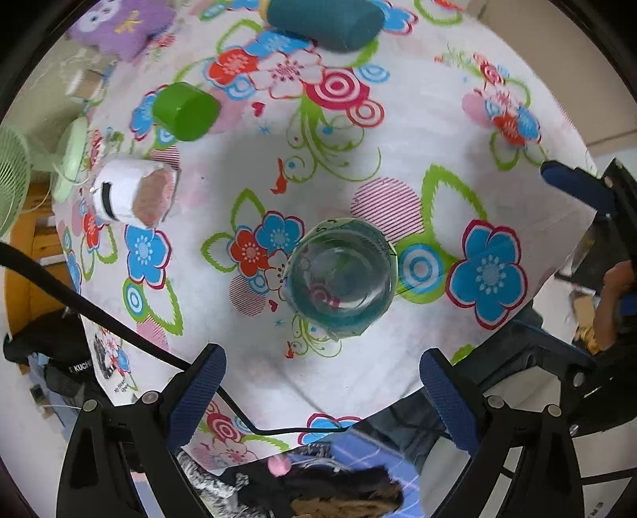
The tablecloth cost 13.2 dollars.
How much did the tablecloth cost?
The tablecloth cost 13.2 dollars.
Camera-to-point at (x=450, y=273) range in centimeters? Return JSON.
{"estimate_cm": 17.3}
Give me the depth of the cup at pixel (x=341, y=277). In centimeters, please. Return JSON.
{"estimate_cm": 11.9}
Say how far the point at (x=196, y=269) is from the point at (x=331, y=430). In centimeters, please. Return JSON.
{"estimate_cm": 20.6}
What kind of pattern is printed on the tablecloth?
The tablecloth has a colorful pattern of flowers, leaves, swirls and circles on a white background.
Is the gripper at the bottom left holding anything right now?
No, its jaws are open and there is nothing held between them.
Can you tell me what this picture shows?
It shows a view from above of a table with a floral cloth, holding a clear glass-like bowl or cup, a green cup, a blue cup, a white container and a purple plush toy, with black robot grippers around the edges.
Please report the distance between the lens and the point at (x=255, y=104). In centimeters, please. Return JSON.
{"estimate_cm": 17.2}
